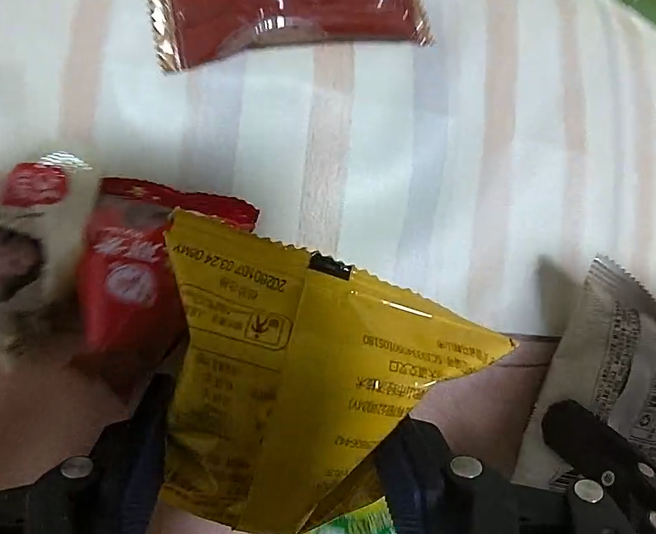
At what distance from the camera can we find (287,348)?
0.082 meters

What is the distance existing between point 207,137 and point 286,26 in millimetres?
55

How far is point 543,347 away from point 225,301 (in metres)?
0.169

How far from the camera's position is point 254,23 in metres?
0.148

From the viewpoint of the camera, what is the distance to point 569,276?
191 millimetres

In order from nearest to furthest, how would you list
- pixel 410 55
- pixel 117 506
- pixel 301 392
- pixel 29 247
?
pixel 117 506
pixel 301 392
pixel 29 247
pixel 410 55

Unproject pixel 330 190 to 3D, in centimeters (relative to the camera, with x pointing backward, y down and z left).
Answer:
(-16.0, -2.8, -0.1)

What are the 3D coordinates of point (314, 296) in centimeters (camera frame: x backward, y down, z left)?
(-8.0, 0.5, 0.2)

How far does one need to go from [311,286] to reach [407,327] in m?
0.021

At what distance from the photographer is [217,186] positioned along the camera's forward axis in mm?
148

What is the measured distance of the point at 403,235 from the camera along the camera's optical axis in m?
0.170

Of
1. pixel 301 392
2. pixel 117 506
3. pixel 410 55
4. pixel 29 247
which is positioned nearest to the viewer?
pixel 117 506

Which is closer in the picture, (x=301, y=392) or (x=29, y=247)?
(x=301, y=392)

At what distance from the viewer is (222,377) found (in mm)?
85

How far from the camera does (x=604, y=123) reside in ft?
0.612

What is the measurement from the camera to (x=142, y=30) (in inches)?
5.48

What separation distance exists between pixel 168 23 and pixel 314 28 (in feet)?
0.186

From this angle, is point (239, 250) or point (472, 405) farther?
point (472, 405)

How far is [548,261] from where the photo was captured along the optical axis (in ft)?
0.615

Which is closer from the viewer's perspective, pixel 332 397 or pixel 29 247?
pixel 332 397

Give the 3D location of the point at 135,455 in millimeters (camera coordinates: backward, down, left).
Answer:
(-76, 38, 38)

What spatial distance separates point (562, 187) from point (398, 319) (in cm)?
14.9
